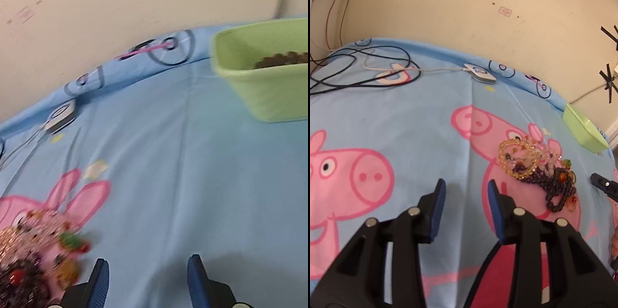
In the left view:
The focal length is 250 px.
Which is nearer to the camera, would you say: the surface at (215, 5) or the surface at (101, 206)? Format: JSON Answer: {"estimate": "surface at (101, 206)"}
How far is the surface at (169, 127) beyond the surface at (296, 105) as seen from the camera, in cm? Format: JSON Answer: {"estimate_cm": 7.5}
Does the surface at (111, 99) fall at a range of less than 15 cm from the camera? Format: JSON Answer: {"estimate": false}
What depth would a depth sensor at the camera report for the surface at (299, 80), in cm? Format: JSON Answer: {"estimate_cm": 14.3}
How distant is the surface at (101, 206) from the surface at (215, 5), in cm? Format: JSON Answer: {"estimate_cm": 31.9}
